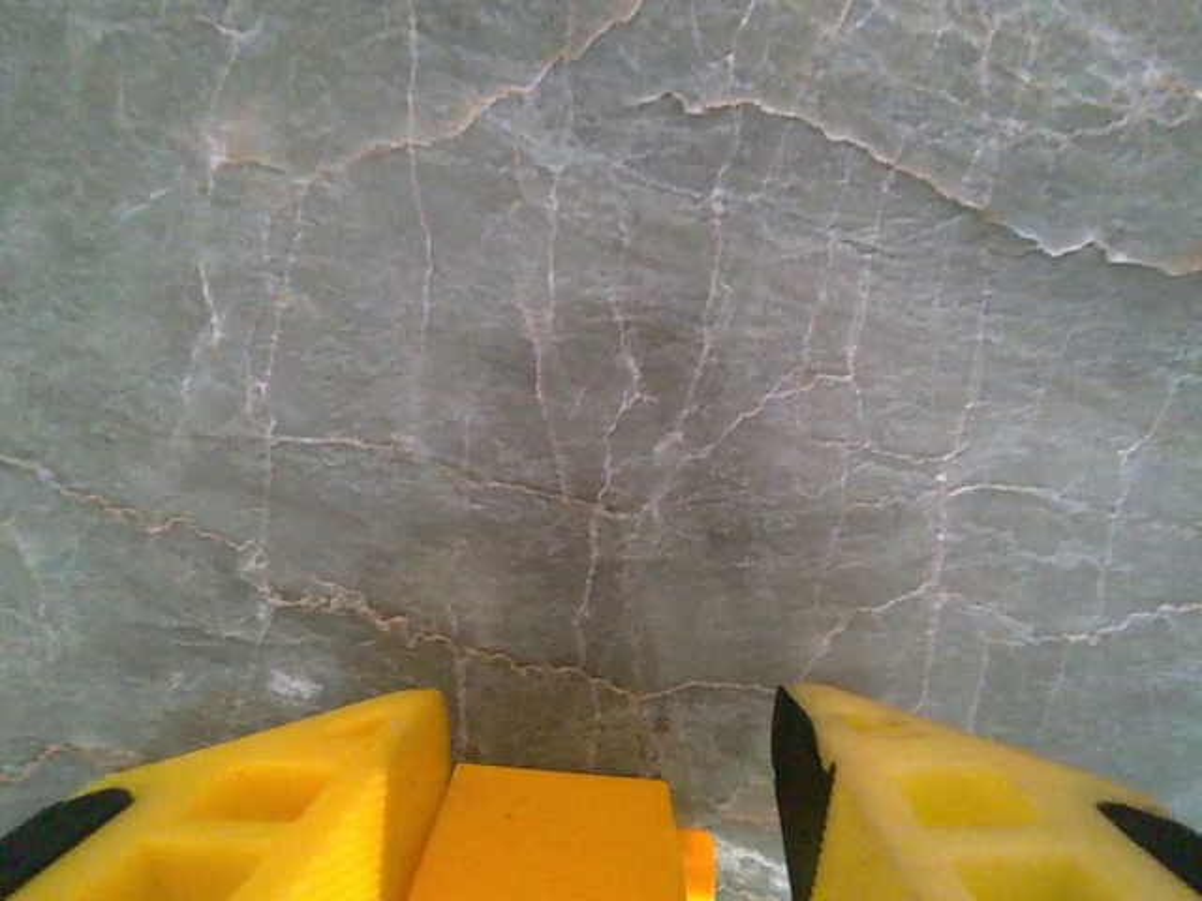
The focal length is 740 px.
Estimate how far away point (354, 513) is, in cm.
9.7
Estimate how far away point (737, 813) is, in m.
0.100
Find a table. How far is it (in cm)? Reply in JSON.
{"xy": [620, 338], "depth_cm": 9.5}
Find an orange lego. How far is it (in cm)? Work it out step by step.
Position in the image: (545, 836)
Edges: (432, 832), (680, 832)
Size in the image = 680 - 432 = 248 px
Physical size ~ 2.8 cm
Depth = focal length * physical size / size in the image = 740 * 2.8 / 248 = 8.4 cm
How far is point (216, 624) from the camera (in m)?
0.099
